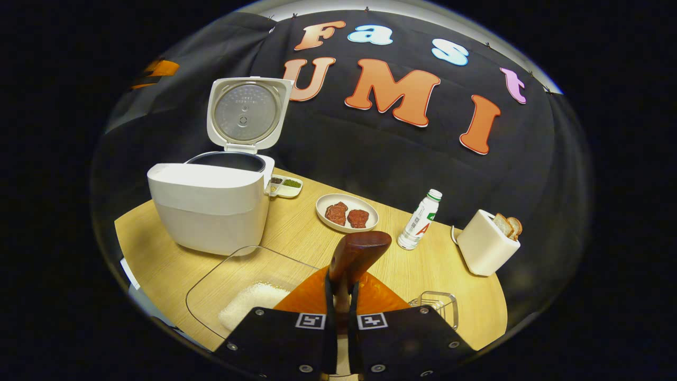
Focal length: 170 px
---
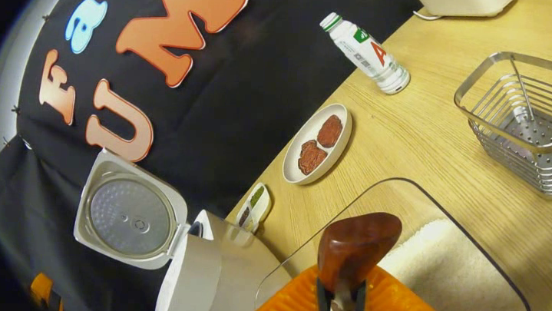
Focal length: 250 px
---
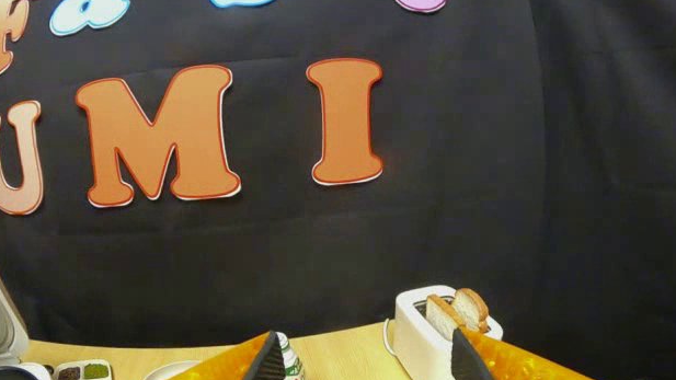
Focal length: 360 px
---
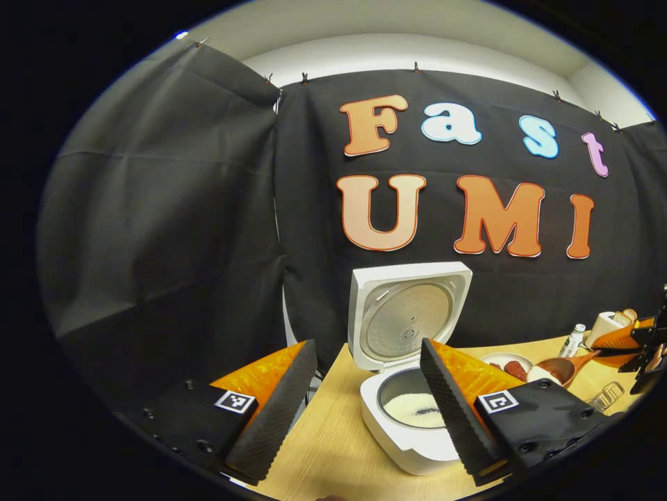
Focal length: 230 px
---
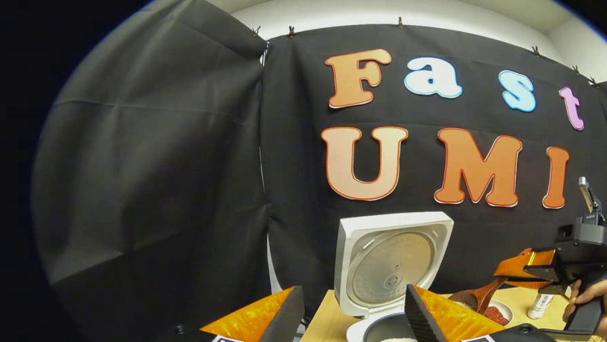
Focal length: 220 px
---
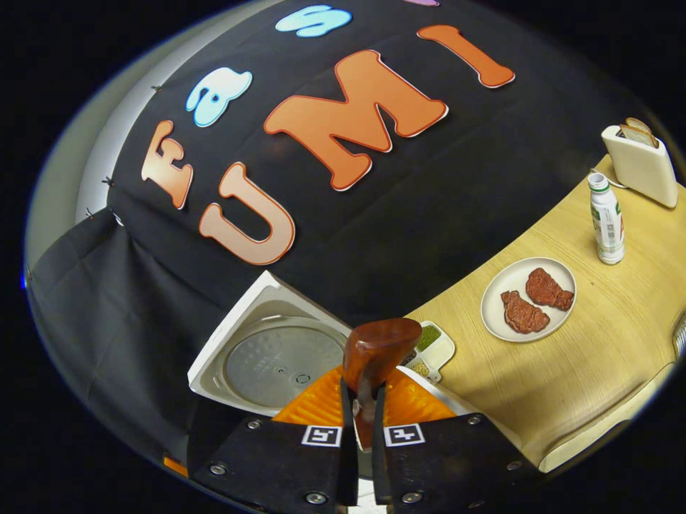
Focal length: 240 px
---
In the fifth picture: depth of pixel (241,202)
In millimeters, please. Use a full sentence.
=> Pixel (241,202) appears at a camera distance of 806 millimeters.
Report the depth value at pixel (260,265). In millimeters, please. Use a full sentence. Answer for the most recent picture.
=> The distance from the camera to pixel (260,265) comes out to 718 millimeters.
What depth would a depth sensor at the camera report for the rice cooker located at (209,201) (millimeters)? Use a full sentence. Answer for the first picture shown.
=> Relative to the camera, the rice cooker located at (209,201) sits at a depth of 180 millimeters.
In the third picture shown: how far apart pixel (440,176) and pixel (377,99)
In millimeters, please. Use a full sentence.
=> The distance separating pixel (440,176) and pixel (377,99) is roughly 255 millimeters.
